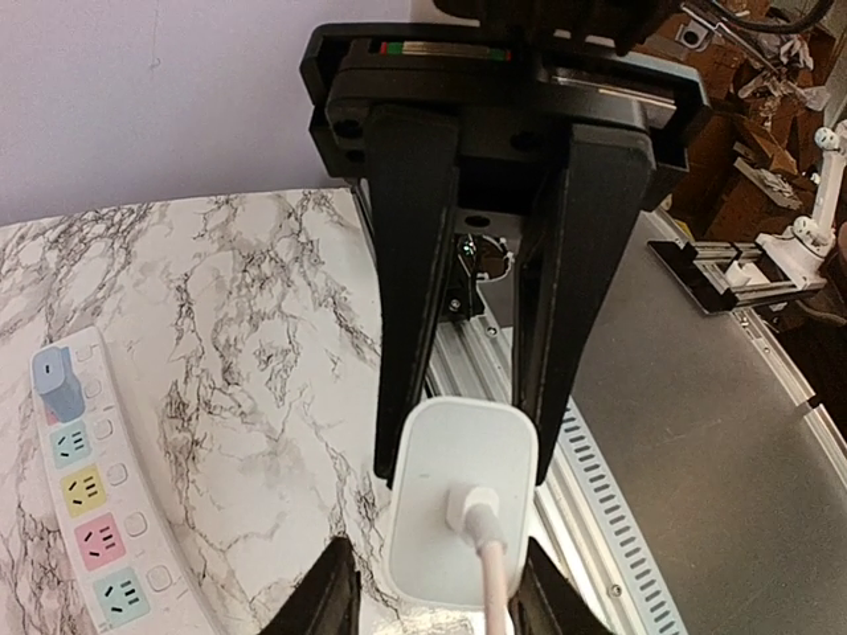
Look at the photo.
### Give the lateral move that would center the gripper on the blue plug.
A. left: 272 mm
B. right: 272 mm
A. left: 272 mm

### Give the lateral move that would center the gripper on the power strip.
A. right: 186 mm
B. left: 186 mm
B. left: 186 mm

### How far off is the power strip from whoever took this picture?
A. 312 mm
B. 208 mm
B. 208 mm

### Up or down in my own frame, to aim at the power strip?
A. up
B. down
B. down

